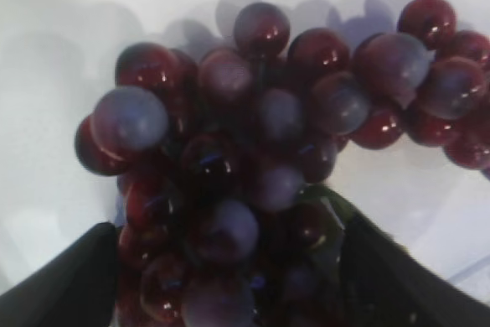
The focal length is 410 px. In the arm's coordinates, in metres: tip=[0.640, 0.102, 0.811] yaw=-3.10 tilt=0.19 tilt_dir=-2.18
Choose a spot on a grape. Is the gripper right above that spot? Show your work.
Grape: at (427, 18)
Spot straight below the gripper: (229, 251)
Error right in the image ≈ 0.066 m
Error up in the image ≈ 0.067 m
Image right, in the arm's axes = (cos(yaw), sin(yaw)) = (cos(-3.10), sin(-3.10)) = (-0.999, -0.042)
Image up, in the arm's axes = (-sin(yaw), cos(yaw)) = (0.042, -0.999)
Move = error right × image right + error up × image up = 0.066 × (-0.999, -0.042) + 0.067 × (0.042, -0.999) = (-0.063, -0.070) m
New position = tip + move = (0.640, 0.102) + (-0.063, -0.070) = (0.577, 0.032) m
Length of the move = √((-0.063)² + (-0.070)²) = 0.094 m
Lined up (within 0.02 m)? 0.094 ≥ 0.02, so no
